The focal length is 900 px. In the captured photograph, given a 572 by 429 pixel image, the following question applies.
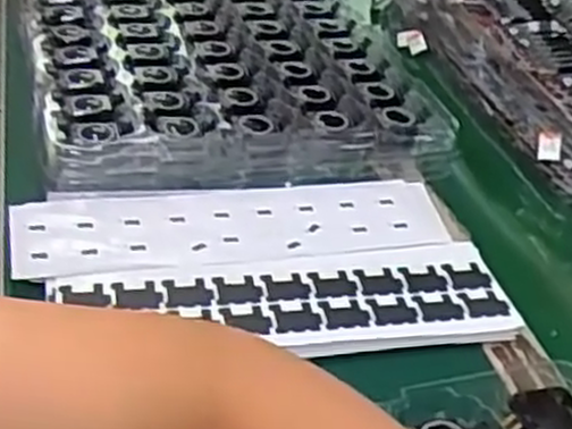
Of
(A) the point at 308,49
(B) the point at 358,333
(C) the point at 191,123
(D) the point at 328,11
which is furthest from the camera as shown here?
(D) the point at 328,11

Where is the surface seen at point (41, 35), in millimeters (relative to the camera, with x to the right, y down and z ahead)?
(-214, -157, 784)

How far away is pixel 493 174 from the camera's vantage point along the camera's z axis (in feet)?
2.709

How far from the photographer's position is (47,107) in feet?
2.273

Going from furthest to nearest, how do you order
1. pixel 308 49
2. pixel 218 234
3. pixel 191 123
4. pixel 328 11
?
pixel 328 11 → pixel 308 49 → pixel 191 123 → pixel 218 234

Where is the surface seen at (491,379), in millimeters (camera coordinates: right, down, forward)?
(122, 98, 537)

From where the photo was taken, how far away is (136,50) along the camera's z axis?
0.785 meters

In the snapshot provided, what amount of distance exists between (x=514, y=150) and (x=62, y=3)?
1.450ft

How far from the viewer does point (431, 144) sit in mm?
727

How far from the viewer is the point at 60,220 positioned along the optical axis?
0.625 m

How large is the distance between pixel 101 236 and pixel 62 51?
22.5 centimetres

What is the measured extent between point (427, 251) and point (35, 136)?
0.305 meters

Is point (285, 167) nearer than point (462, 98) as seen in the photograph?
Yes

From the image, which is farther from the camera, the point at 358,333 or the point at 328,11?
the point at 328,11

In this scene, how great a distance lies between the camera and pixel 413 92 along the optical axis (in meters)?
0.777

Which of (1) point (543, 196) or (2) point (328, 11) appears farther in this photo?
(2) point (328, 11)

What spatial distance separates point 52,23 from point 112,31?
0.179ft

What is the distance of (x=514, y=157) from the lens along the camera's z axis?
801 millimetres

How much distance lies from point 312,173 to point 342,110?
77mm

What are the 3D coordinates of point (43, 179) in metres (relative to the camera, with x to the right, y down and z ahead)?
(-0.175, -0.025, 0.651)

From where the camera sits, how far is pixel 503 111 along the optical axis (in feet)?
2.797

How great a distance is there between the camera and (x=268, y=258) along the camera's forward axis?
0.612 m

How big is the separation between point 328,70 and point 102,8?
230mm
